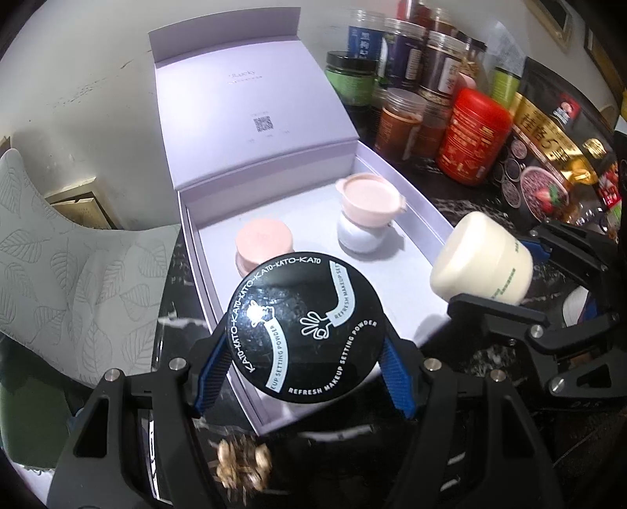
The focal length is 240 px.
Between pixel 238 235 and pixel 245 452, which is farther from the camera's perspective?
pixel 238 235

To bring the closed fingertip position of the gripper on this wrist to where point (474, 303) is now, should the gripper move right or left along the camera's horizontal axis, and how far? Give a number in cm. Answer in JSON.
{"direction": "right", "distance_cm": 7.8}

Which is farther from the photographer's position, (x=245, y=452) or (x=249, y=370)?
(x=245, y=452)

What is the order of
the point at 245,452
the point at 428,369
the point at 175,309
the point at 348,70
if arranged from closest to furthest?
the point at 428,369, the point at 245,452, the point at 175,309, the point at 348,70

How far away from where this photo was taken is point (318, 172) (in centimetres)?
29.2

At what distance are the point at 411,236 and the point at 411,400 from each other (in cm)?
22.5

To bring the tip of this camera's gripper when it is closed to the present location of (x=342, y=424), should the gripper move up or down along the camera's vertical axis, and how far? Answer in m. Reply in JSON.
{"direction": "down", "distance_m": 0.106}

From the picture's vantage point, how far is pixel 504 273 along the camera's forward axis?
0.085 meters

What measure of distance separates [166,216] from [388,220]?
0.666m

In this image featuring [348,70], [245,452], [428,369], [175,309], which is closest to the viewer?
[428,369]

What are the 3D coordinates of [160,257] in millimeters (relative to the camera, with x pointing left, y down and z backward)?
(394, 19, -569)

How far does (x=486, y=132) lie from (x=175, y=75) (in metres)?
0.445

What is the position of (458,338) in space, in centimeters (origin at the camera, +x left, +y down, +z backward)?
(-15.5, 8.9, -19.8)

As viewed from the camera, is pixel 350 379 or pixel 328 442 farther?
pixel 328 442

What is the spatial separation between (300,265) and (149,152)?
0.575 meters

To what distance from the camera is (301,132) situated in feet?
0.836

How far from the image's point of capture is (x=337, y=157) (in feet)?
0.937

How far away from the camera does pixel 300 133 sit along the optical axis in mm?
255

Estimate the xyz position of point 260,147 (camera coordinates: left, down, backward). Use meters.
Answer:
(0.050, -0.113, -0.241)

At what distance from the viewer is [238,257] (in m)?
0.225

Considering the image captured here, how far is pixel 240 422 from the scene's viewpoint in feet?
0.504

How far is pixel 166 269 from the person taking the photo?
0.550m

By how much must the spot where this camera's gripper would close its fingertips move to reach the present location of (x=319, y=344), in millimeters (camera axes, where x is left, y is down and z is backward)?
(-5, 2, 41)

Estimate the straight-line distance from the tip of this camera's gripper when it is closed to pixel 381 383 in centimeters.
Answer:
11.2

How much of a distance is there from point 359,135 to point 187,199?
26.2 cm

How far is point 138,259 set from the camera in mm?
560

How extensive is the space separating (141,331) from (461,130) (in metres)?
0.753
